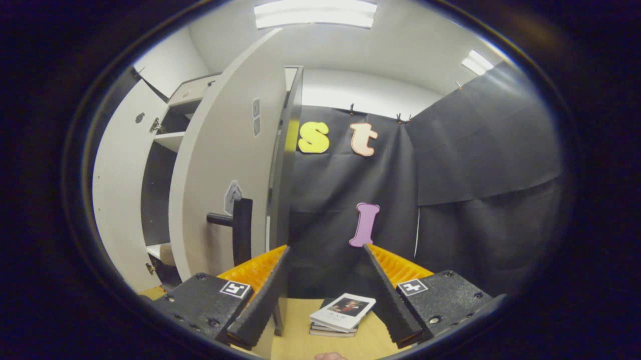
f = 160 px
- Relative to the surface at (434, 213), how far back does the surface at (372, 86) sit?
- The additional distance from the camera to the surface at (372, 86), beyond the surface at (434, 213), is 0.676 m.
- Depth to the surface at (345, 207), please.
- Relative to the camera, the surface at (345, 207) sits at a depth of 0.830 m.
- What's nearer the camera in this picture, the surface at (401, 77) or the surface at (336, 122)?
- Weighing the surface at (401, 77) against the surface at (336, 122) for camera distance, the nearer is the surface at (336, 122).
- I wonder if the surface at (369, 110) is further away from the camera than the surface at (274, 239). Return a boolean.
- true
